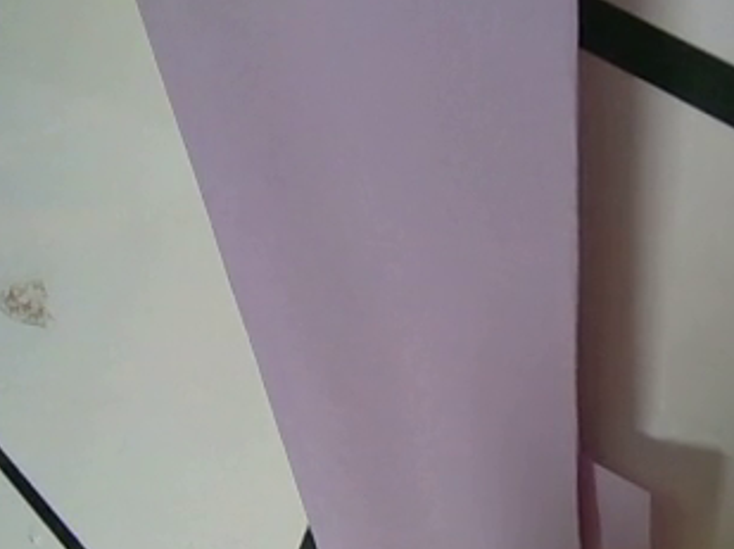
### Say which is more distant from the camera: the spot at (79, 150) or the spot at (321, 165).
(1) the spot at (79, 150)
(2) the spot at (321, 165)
(1)

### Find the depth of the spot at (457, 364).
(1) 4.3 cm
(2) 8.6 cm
(2)

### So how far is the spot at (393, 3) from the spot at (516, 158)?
1.9 cm

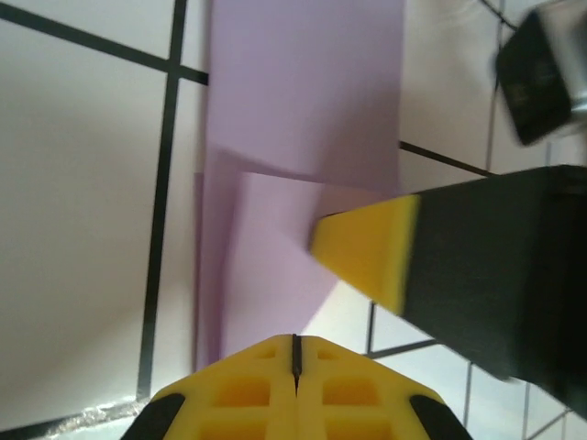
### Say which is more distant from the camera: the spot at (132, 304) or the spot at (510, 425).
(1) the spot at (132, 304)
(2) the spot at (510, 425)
(2)

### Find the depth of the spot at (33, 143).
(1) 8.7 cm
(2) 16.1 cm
(1)

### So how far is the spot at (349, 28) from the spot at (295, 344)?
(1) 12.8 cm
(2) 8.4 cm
(1)

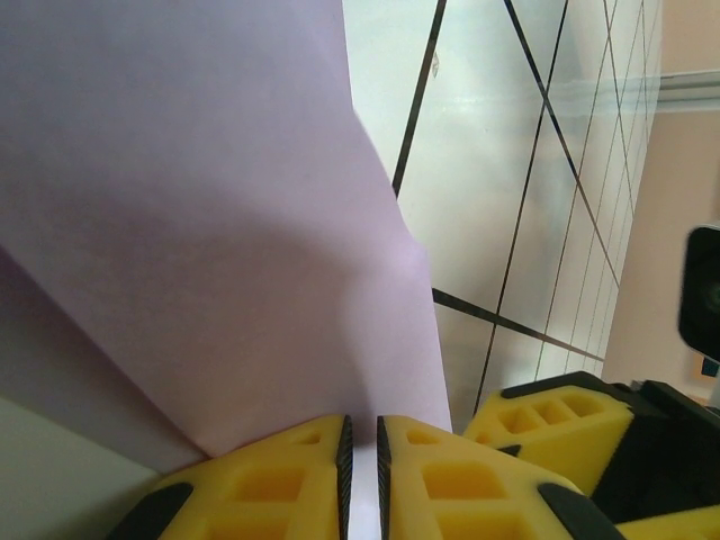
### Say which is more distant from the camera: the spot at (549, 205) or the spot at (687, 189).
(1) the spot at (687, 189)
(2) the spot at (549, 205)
(1)

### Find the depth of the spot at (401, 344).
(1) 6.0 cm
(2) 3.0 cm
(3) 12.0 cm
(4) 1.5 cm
(3)

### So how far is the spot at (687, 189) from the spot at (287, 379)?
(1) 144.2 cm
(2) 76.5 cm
(2)

